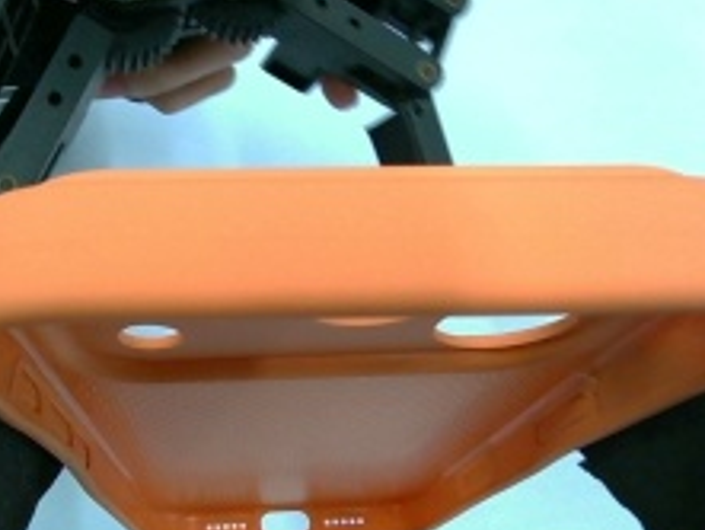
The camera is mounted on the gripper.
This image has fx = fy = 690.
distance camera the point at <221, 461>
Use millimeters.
118 millimeters
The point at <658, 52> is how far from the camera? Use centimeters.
45.9 centimeters
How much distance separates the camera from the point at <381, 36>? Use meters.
0.184 meters
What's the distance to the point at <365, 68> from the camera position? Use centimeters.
19.0 centimeters
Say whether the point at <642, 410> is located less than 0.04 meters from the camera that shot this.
No
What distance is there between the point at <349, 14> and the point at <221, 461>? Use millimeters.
118 millimeters
